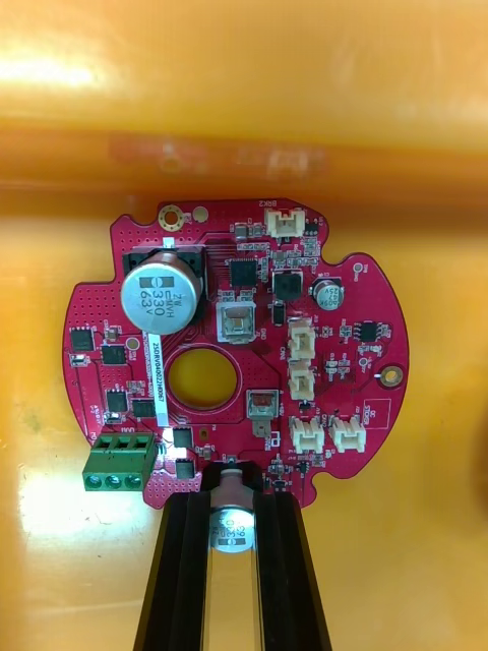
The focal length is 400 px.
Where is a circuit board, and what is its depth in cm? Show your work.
Pixel: (314, 364)
Edges: (63, 355), (407, 351)
Size in pixels = sqrt((407 - 63)^2 + (355 - 351)^2) = 344 px
Real size ≈ 10.0 cm
Depth = focal length * real size / size in pixels = 400 * 10.0 / 344 = 11.6 cm
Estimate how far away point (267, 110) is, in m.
0.098
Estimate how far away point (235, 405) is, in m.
0.117
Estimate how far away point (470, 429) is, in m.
0.133
